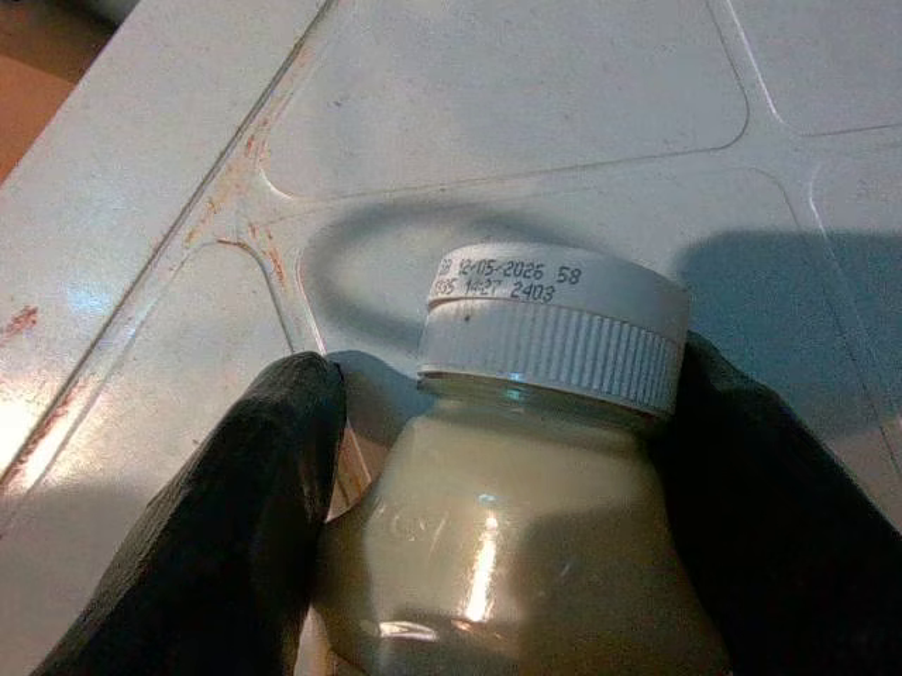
On the screen, which way vertically is the bottle near (505, 548) from the white ribbed cap near (558, 317)? Up or down? Answer: down
Is the width of the white ribbed cap near (558, 317) under 8 mm? Answer: nope
